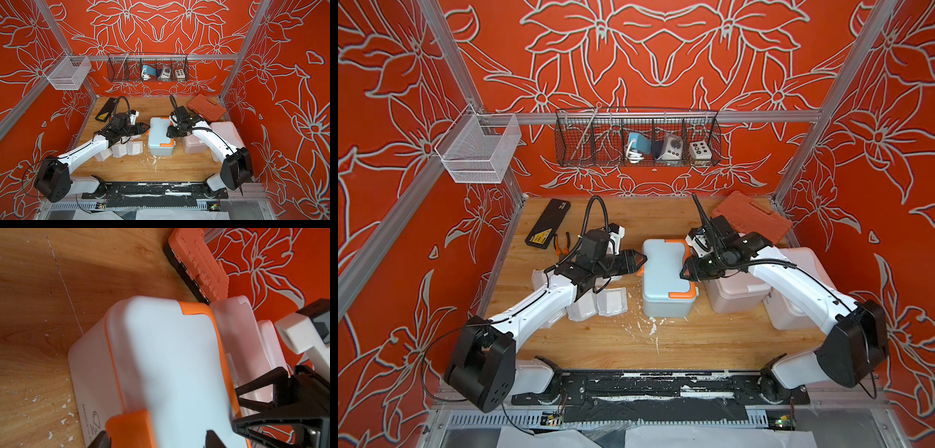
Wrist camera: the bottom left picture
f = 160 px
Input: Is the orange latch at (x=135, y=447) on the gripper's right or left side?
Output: Left.
